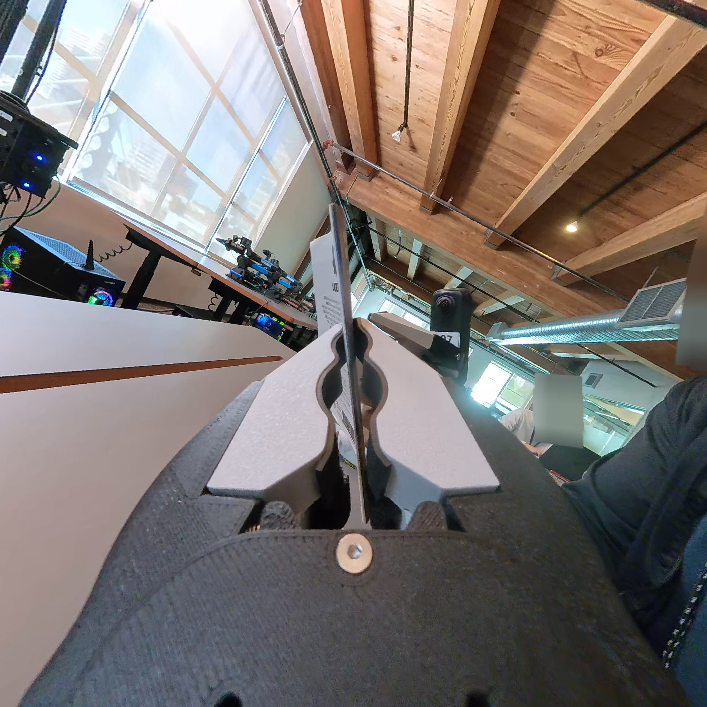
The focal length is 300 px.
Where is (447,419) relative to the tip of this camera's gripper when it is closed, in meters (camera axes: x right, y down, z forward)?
(0.025, 0.034, -0.072)

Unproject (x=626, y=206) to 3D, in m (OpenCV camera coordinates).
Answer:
(2.871, -1.545, 3.123)

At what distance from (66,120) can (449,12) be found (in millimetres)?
2945

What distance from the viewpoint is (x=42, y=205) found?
1.970 meters

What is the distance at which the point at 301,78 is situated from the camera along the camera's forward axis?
3333 millimetres

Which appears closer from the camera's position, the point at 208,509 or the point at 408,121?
the point at 208,509

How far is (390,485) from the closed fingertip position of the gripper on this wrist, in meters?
0.095

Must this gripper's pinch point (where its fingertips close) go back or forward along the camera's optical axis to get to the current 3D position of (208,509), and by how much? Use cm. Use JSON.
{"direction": "back", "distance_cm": 9.2}

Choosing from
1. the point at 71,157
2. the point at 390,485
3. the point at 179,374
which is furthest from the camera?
the point at 71,157

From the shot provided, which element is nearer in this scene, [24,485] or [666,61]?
[24,485]

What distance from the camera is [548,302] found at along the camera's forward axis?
188.22 inches

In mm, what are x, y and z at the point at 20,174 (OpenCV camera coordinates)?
(-937, -503, 834)

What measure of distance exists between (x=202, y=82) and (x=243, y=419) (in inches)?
142.87

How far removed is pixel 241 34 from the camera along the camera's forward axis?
2594 mm

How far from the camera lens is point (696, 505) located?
260mm

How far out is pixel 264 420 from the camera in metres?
0.081

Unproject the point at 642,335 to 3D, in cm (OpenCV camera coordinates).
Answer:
(321.7, -20.3, 329.9)

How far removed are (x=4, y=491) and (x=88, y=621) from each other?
0.174m

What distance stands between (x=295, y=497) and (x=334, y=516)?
23.2 centimetres

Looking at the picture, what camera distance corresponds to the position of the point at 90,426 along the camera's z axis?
218mm

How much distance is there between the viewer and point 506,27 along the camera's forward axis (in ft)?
7.401

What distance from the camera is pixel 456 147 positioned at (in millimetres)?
3673

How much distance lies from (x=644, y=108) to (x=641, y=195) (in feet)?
3.188

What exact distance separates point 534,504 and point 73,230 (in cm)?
317.4

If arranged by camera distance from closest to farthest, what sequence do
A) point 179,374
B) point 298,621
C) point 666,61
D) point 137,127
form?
point 298,621 < point 179,374 < point 666,61 < point 137,127

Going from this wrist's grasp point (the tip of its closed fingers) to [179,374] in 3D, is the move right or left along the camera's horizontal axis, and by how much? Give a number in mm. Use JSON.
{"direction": "left", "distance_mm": 215}
